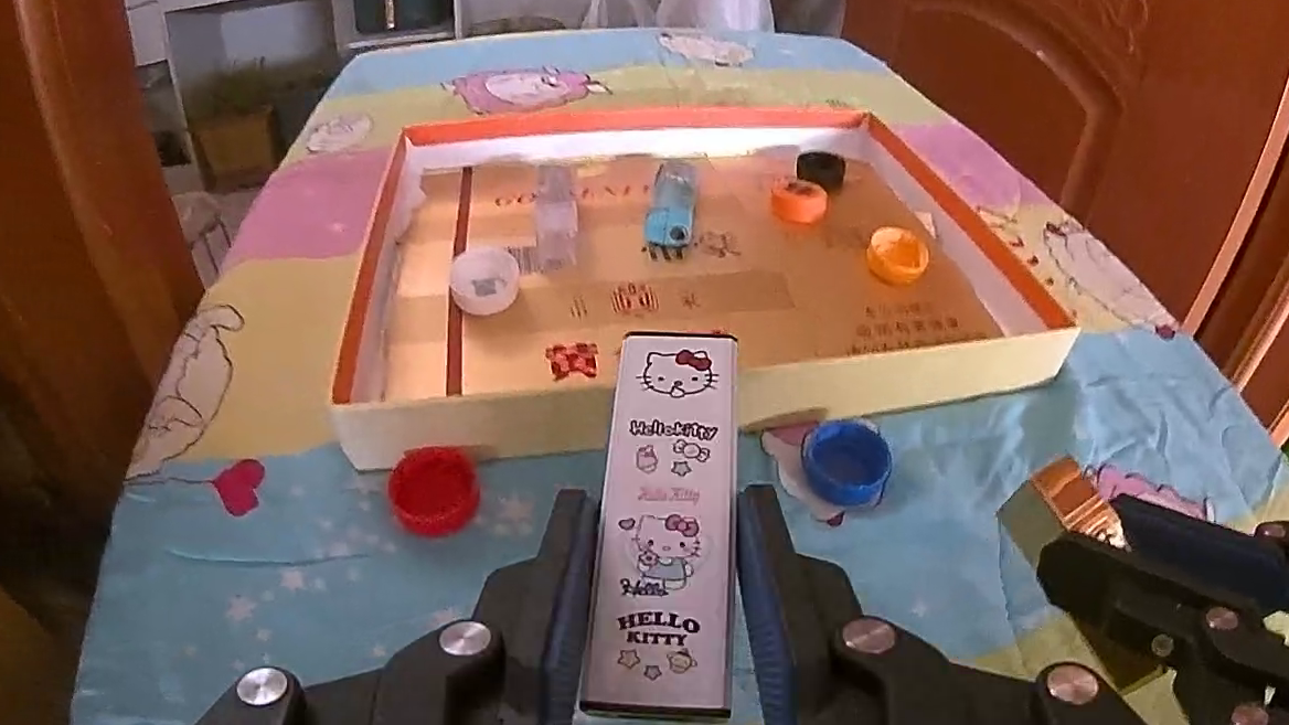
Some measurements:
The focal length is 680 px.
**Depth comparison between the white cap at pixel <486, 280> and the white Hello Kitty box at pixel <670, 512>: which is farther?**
the white cap

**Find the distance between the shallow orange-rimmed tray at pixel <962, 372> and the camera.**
approximately 25.1 cm

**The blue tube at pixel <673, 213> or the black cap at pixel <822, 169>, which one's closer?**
the blue tube

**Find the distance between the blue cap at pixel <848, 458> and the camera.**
approximately 23.4 cm

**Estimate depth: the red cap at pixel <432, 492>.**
approximately 20.9 cm

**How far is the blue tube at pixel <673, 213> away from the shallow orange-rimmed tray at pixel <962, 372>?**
approximately 15.5 cm

